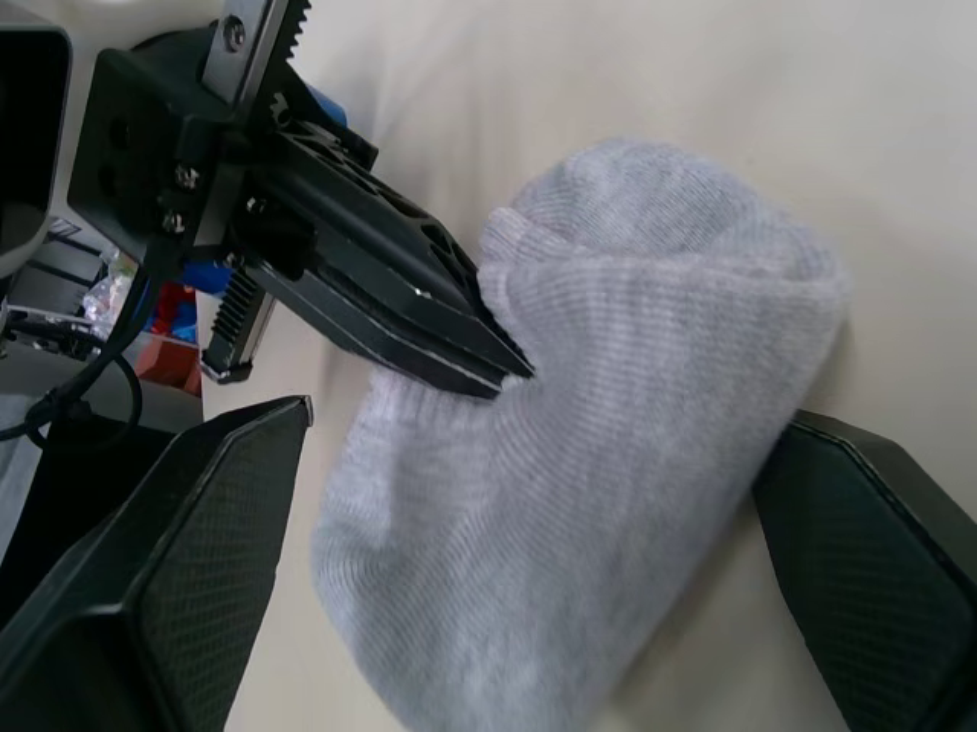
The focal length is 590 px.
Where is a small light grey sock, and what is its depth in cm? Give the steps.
Location: (507, 545)
Endpoints: (381, 695), (737, 181)
Apparent size = √((737 − 381)² + (695 − 181)²) = 625 px
Actual size ≈ 10.1 cm
Depth = focal length × actual size / apparent size = 590 × 10.1 / 625 = 9.5 cm
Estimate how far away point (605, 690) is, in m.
0.09
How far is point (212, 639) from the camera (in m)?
0.07
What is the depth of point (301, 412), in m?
0.10
